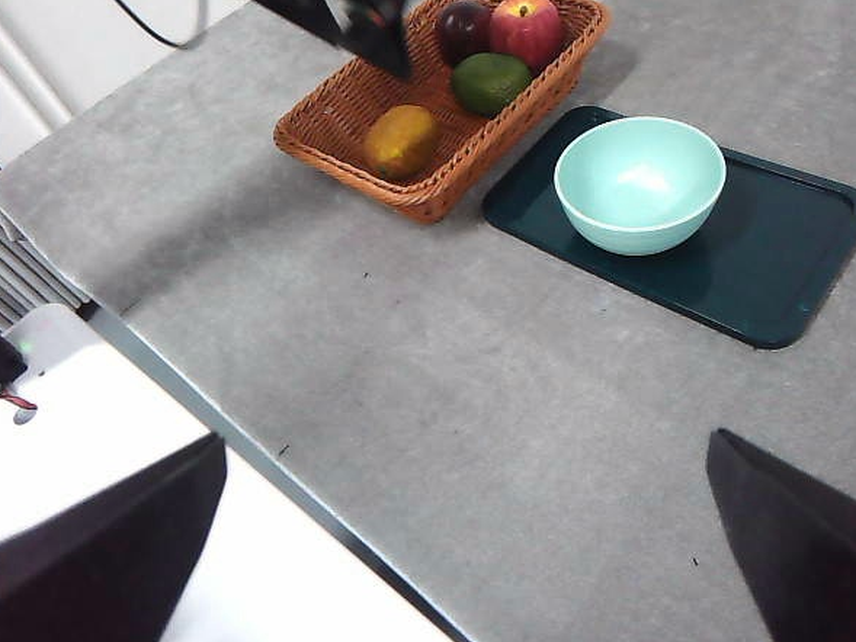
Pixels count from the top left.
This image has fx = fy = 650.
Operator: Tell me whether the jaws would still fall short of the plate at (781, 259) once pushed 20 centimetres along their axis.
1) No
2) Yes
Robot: 2
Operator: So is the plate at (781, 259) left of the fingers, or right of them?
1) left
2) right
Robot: 2
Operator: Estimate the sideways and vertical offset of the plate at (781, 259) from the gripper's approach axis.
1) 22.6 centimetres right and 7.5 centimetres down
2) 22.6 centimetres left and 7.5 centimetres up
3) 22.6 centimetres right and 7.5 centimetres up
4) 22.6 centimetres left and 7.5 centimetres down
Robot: 1
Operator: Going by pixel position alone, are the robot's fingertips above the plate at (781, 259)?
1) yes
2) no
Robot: 2
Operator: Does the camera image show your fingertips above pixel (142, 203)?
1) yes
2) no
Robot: 2
